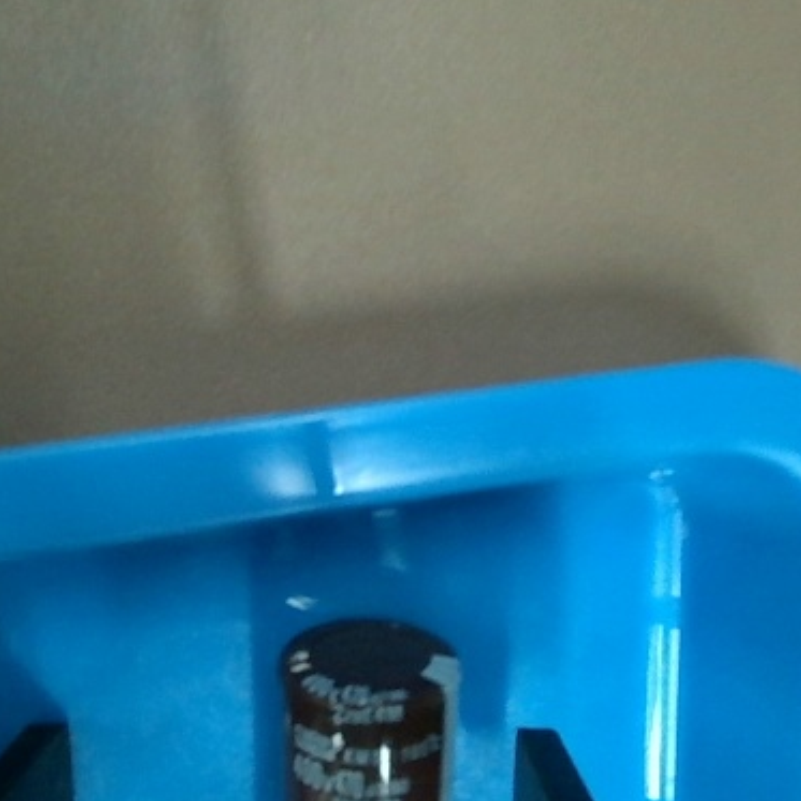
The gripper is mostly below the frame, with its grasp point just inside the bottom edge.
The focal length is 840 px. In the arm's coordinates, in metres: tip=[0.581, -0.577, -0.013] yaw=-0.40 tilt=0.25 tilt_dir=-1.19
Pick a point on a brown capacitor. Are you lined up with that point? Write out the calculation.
Brown capacitor: at (363, 778)
Going straight down, the gripper lands at: (291, 781)
Error right in the image ≈ 0.007 m
Error up in the image ≈ 0.024 m
Image right, in the arm's axes = (cos(yaw), sin(yaw)) = (cos(-0.40), sin(-0.40)) = (0.921, -0.389)
Image up, in the arm's axes = (-sin(yaw), cos(yaw)) = (0.389, 0.921)
Move = error right * image right + error up * image up = 0.007 * (0.921, -0.389) + 0.024 * (0.389, 0.921) = (0.016, 0.019) m
New position = tip + move = (0.581, -0.577) + (0.016, 0.019) = (0.597, -0.558) m
Length of the move = sqrt(0.016^2 + 0.019^2) = 0.025 m
Lined up (within 0.02 m)? 0.025 >= 0.02, so no
